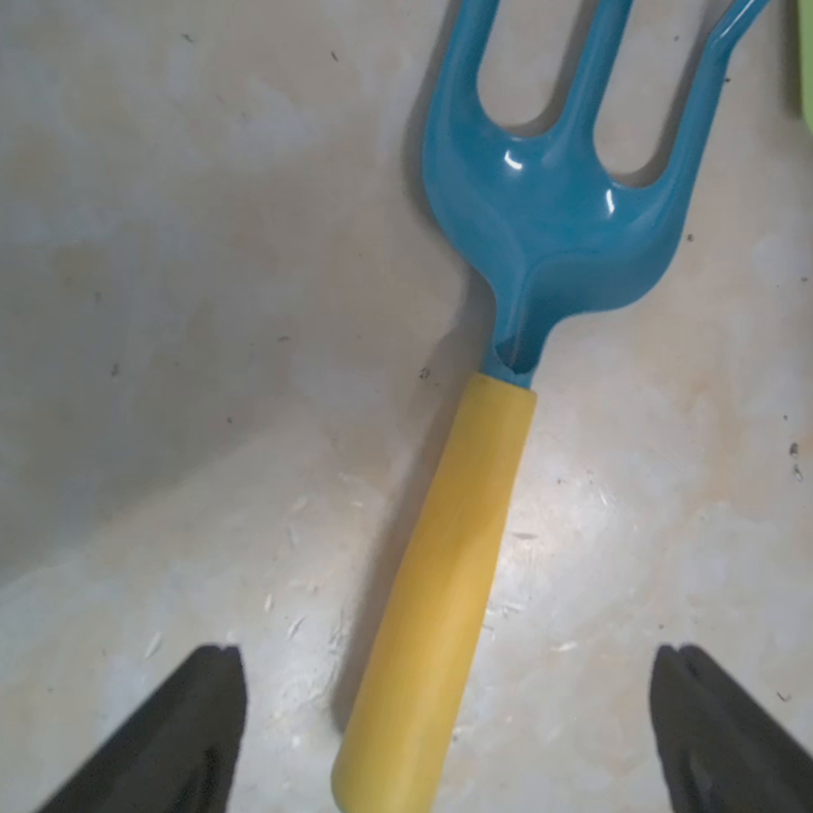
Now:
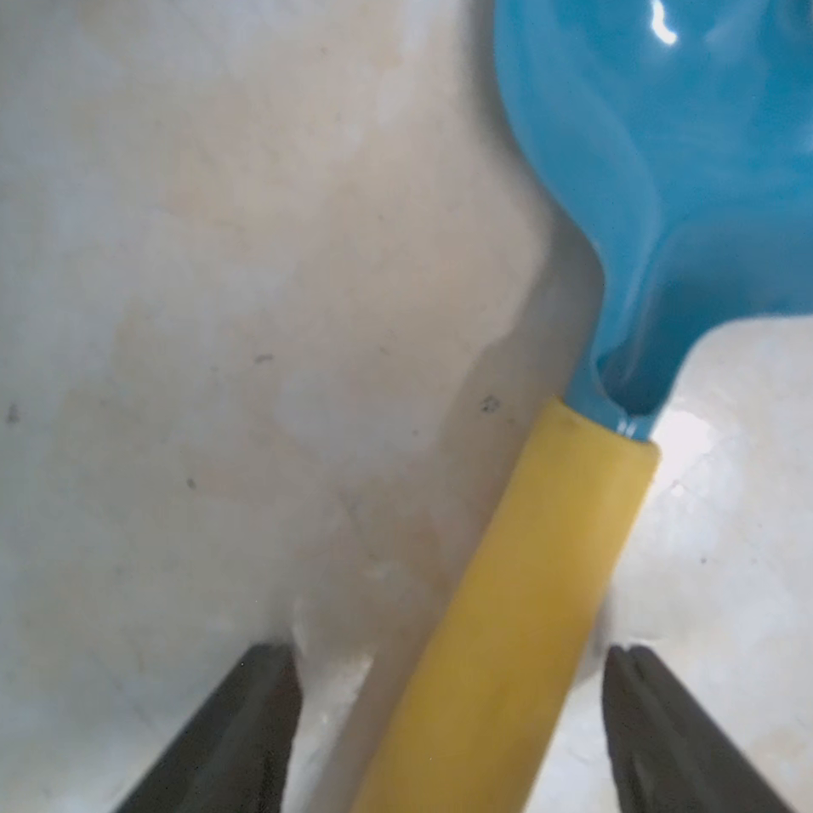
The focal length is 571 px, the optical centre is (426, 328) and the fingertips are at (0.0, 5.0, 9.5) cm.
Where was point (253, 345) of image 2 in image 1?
[277, 330]
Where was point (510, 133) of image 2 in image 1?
[436, 210]
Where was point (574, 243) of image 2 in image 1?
[475, 278]
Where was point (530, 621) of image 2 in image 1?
[471, 511]
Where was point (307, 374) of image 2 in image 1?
[310, 350]
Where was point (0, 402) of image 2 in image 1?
[107, 362]
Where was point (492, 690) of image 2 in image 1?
[451, 560]
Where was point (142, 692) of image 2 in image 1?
[181, 571]
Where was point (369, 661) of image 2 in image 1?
[343, 547]
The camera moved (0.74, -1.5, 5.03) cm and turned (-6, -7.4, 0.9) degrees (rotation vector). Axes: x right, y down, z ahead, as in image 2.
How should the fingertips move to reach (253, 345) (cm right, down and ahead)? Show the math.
Same point in image 1: (277, 330)
Lens distortion: small
Corrected for the turn = (277, 330) rotated by (6, 7.4, -0.9) degrees = (353, 272)
Parallax in x = 353 − 253 = 100 px
Pixels from centre = 353 − 426 = -73 px
Depth = (focal length × move right − pixels from centre × move ahead) / parallax = (571 × 0.74 − (-73) × 5.03) / 100 = (422.54 − (-367.19)) / 100 = 789.73 / 100 = 7.9 cm
Right of the camera = (x − centre x) × depth / focal length = (253 − 426) × 7.9 / 571 = -2.4 cm
Down from the camera = (y − centre y) × depth / focal length = (345 − 328) × 7.9 / 571 = 0.2 cm
From the fingertips = (right, down, depth) − fingertips = (-2.4, 0.2, 7.9) − (0.0, 5.0, 9.5) = (-2.4, -4.8, -1.6) cm
Would the fingertips close on that exact spot? no
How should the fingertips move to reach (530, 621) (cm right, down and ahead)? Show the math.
Same point in image 1: (471, 511)
Lens distortion: small
Corrected for the turn = (471, 511) rotated by (6, 7.4, -0.9) degrees = (547, 448)
Parallax in y = 448 − 621 = -173 px
Pixels from centre = 448 − 328 = 120 px
Depth = (focal length × move down − pixels from centre × move ahead) / parallax = (571 × (-1.5) − 120 × 5.03) / (-173) = (-856.5 − 603.6) / (-173) = -1460.1 / (-173) = 8.4 cm
Right of the camera ≈ 1.5 cm
Down from the camera ≈ 4.0 cm
From the fingertips = (right, down, depth) − fingertips = (1.5, 4.0, 8.4) − (0.0, 5.0, 9.5) = (1.5, -1.0, -1.1) cm
Would the fingertips close on that exact spot? maybe
